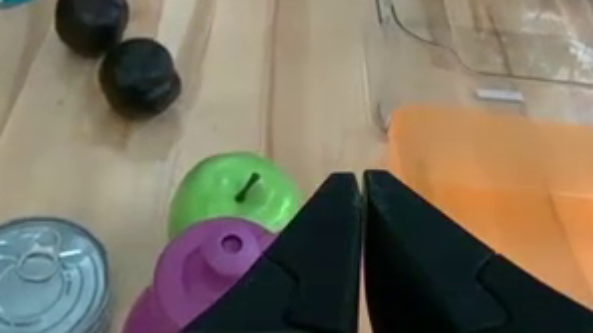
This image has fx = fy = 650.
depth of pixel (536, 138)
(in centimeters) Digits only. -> 45.3
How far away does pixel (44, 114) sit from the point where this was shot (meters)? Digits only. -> 0.473
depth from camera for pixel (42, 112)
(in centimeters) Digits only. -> 47.4
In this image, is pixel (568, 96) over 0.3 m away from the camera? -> yes
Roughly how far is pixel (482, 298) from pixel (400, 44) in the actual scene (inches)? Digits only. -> 20.9
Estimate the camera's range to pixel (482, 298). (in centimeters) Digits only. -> 6.6
